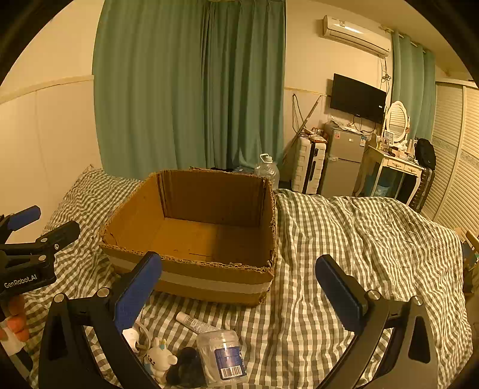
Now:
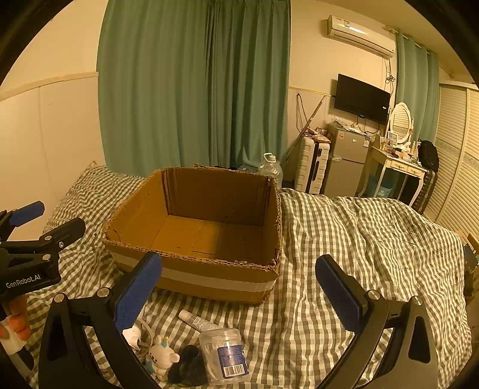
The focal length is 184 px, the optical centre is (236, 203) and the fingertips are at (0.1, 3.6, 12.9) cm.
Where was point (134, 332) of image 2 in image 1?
[132, 334]
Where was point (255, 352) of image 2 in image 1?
[253, 353]
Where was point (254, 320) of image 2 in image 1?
[251, 322]
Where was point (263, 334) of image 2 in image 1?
[260, 335]
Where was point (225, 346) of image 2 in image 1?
[222, 348]
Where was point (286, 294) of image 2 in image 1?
[283, 295]
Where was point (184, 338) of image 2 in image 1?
[182, 340]
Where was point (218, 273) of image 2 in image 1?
[214, 275]
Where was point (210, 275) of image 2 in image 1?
[206, 277]
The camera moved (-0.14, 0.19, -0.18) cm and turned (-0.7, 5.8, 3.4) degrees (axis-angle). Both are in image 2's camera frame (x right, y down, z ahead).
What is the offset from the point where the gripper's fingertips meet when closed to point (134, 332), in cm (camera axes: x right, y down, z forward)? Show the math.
Same point in image 1: (132, 334)
Lens distortion: too large to triangulate
Depth by eye ≈ 21.1 cm
Right of the camera ≈ -16.8 cm
Down from the camera ≈ 21.2 cm
Offset = (right, down, depth) - fingertips = (-16.8, 21.2, 21.1) - (0.1, 3.6, 12.9) = (-16.9, 17.6, 8.2) cm
Between the fingers? no
